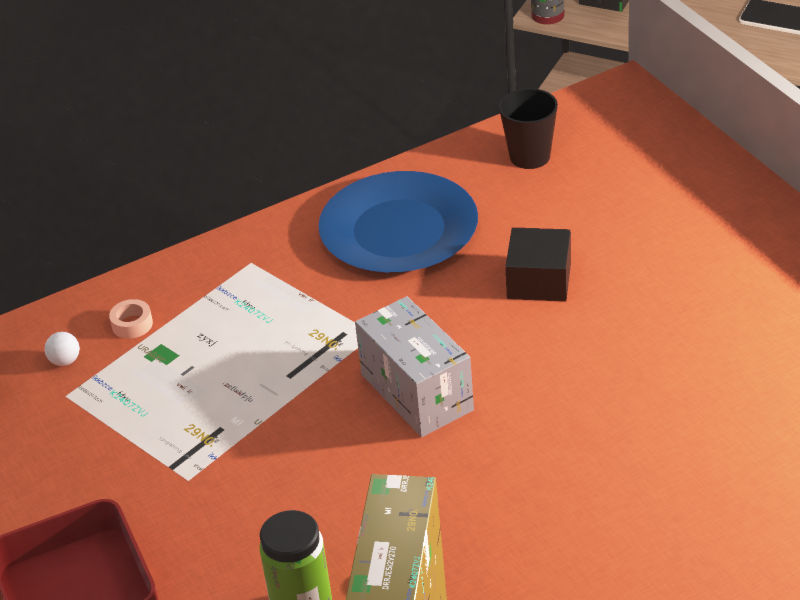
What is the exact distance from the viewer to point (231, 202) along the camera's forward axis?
3.689 metres

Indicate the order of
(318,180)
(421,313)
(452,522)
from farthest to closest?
(318,180) > (421,313) > (452,522)

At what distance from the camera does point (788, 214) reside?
2.253 metres

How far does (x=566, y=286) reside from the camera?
2.154 m

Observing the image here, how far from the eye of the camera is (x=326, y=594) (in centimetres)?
181.1

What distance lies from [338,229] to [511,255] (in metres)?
0.244

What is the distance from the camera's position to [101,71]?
4.076m

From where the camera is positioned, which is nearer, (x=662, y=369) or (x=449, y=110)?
(x=662, y=369)

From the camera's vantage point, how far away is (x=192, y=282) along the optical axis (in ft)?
7.355

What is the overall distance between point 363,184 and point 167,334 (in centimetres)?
33.8

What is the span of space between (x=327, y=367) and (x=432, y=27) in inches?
83.38

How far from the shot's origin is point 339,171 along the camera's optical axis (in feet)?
12.265

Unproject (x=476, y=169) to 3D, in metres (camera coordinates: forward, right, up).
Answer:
(2.368, 0.099, 0.168)

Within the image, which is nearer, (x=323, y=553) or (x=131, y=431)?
(x=323, y=553)

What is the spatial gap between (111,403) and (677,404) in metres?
0.638

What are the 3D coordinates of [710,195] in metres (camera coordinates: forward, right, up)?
(2.292, 0.387, 0.130)

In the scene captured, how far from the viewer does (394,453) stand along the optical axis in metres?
2.001
